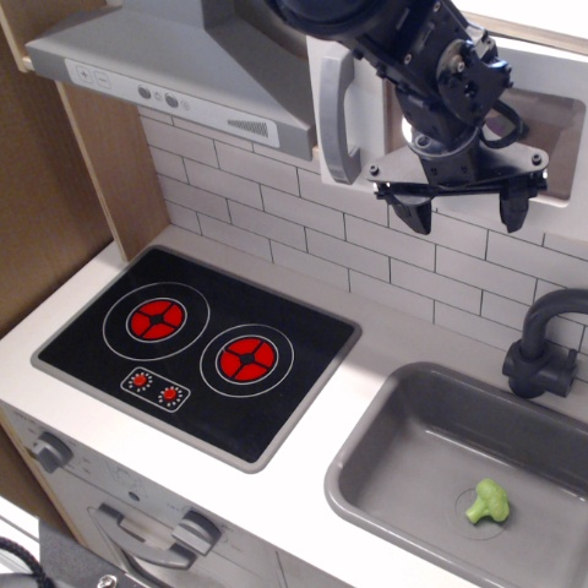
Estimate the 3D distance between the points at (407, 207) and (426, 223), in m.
0.039
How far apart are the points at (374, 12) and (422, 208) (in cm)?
22.2
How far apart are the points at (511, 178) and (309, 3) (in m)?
0.203
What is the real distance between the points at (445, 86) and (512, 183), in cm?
12.0
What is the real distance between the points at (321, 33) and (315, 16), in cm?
0.8
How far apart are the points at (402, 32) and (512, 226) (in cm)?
19.7
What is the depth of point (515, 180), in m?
0.420
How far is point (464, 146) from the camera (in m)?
0.369
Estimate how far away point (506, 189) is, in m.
0.426
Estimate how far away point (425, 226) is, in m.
0.470
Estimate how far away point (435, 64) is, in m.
0.303
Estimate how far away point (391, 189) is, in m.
0.437
